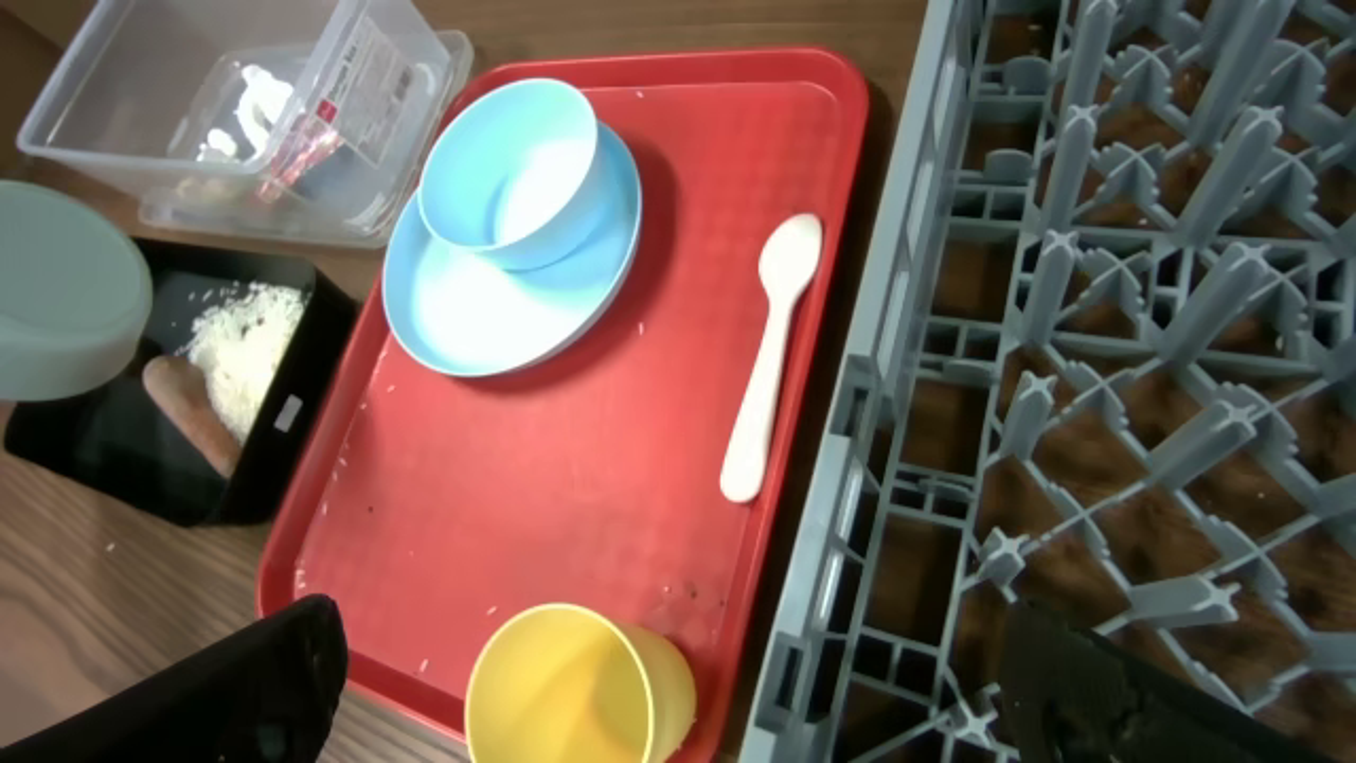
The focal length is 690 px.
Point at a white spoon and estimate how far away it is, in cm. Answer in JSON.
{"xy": [789, 261], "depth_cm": 35.7}
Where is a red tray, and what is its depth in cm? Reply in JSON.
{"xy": [505, 494], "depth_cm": 38.0}
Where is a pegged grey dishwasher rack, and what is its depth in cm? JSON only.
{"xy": [1179, 268], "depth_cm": 28.2}
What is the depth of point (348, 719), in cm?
36.9
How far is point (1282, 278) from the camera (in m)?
0.254
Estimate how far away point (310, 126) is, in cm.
42.0
